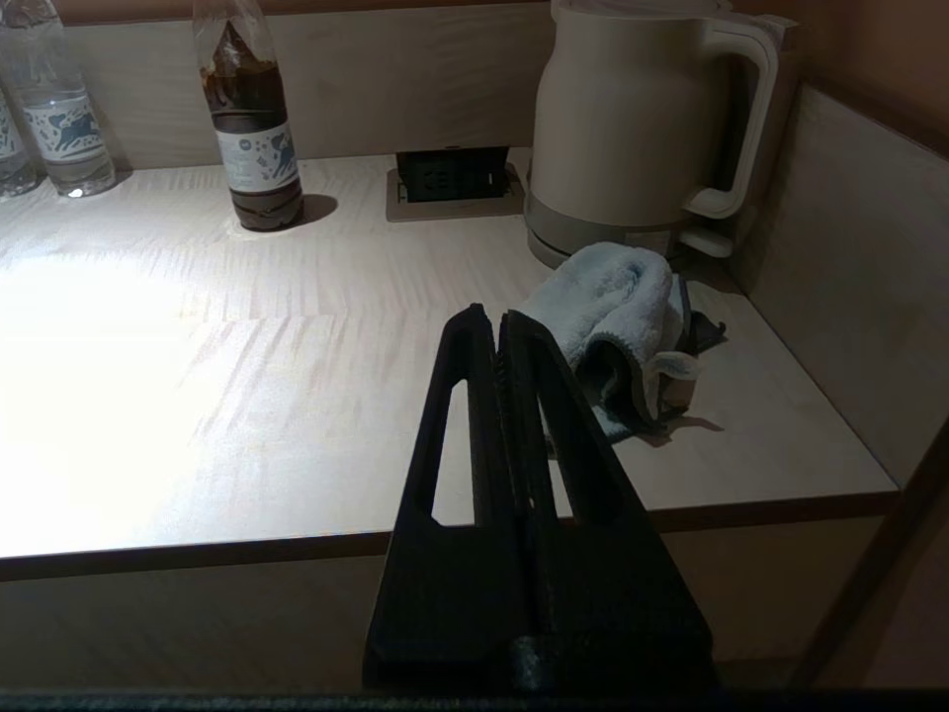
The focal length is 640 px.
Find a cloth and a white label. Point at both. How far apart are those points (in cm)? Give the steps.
Cloth: pixel (608, 303), depth ≈ 38.0 cm
White label: pixel (261, 164), depth ≈ 54.9 cm
Gap in the image plane ≈ 29.1 cm
Depth gap = 54.9 − 38.0 = 16.9 cm
Total distance = √(gap in the image plane² + depth gap²) = √(29.1² + 16.9²) = 33.7 cm
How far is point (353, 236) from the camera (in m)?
0.572
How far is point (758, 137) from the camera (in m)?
0.390
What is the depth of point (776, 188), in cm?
41.5
